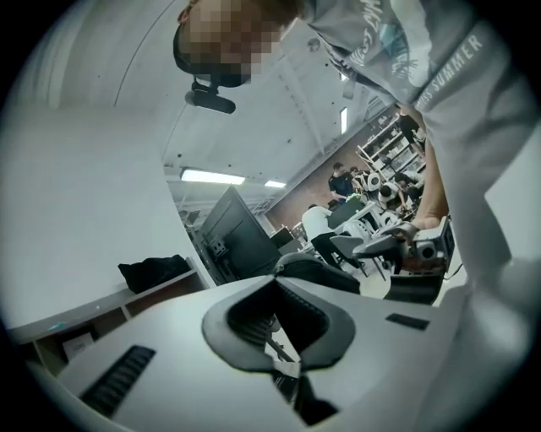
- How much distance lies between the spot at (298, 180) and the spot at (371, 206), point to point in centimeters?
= 314
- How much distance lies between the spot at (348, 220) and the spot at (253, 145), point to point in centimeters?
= 220
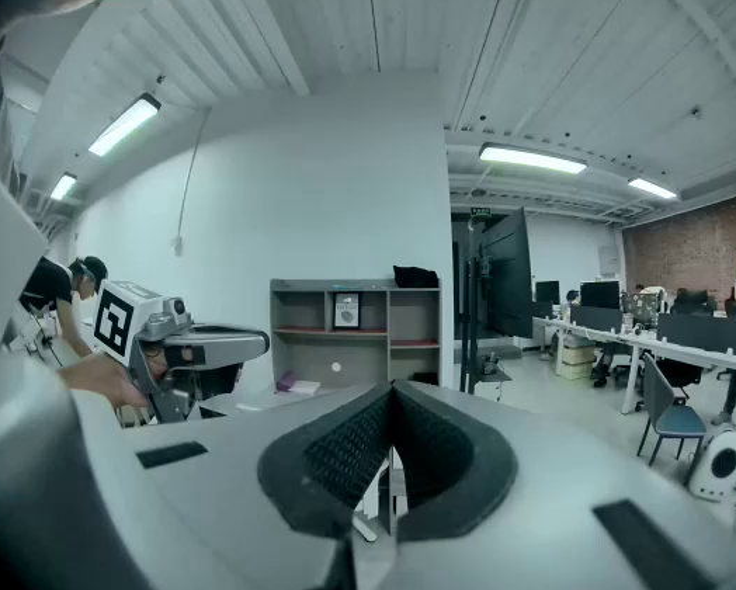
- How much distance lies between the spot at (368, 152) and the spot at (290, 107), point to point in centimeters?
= 78
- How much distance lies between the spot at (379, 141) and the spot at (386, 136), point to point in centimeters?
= 5
